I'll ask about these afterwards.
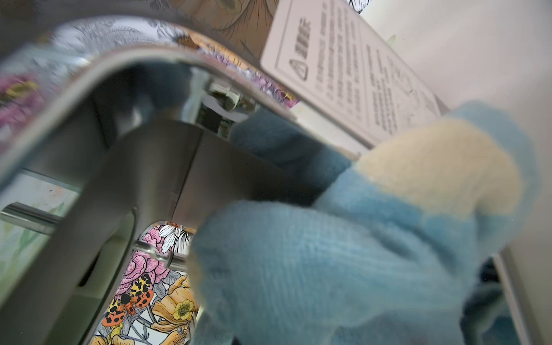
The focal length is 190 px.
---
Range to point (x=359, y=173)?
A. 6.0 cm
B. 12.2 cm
A
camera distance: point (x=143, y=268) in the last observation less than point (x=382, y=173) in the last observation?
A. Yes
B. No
B
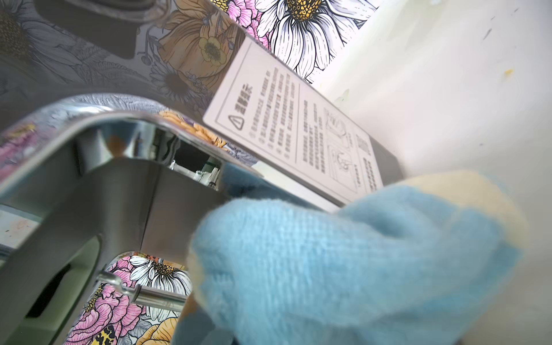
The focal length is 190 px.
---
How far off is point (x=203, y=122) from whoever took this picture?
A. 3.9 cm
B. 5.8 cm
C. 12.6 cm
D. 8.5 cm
D
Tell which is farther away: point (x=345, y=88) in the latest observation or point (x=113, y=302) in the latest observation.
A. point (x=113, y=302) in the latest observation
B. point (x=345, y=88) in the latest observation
A
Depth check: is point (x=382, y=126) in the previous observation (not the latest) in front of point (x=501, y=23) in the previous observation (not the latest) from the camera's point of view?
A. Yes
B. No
A
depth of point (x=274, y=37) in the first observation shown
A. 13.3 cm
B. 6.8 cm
B
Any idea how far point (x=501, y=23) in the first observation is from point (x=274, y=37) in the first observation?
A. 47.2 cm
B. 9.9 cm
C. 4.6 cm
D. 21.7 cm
D
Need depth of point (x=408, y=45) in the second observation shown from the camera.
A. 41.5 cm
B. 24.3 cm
B
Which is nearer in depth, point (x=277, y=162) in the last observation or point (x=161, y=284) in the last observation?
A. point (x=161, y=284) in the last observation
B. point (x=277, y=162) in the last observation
B
